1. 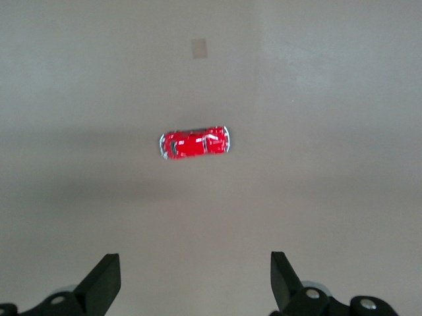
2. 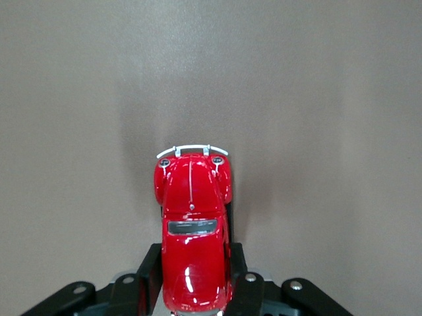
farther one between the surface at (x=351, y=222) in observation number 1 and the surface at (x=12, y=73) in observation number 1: the surface at (x=351, y=222) in observation number 1
